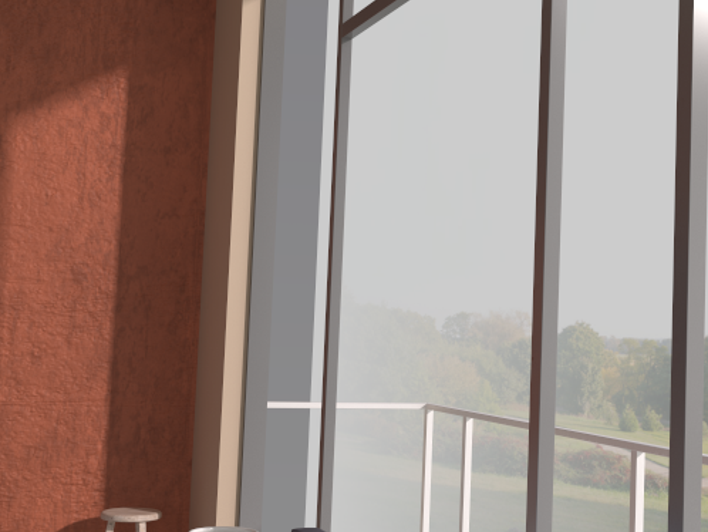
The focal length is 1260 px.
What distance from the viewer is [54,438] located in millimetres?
5509

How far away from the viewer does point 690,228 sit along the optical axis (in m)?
2.14

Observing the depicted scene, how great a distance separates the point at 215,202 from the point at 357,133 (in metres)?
18.1

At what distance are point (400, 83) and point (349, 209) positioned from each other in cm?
252

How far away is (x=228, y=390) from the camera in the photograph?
5.14 meters

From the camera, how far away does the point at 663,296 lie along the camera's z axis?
2110cm

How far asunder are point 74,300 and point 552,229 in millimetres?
3356

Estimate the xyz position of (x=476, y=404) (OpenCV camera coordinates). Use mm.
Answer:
(2175, 2448, 22260)

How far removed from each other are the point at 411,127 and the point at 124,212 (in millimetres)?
17686

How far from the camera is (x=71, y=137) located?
18.3 ft

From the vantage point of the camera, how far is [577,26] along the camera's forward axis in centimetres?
2195

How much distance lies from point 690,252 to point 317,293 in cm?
2145

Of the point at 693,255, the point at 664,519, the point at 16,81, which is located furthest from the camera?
the point at 664,519

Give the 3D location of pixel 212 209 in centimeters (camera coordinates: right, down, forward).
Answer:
(-61, -25, 557)

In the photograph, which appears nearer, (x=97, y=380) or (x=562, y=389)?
(x=97, y=380)

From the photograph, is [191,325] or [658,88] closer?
[191,325]

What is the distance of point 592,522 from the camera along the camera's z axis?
21353 mm

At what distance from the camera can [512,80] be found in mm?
22358

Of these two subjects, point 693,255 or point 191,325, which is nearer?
point 693,255

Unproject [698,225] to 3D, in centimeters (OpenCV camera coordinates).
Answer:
(60, -7, 214)

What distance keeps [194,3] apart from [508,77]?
17148mm

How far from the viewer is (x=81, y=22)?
5.60 metres

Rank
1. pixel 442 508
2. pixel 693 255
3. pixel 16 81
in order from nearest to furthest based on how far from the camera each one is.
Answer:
pixel 693 255, pixel 16 81, pixel 442 508
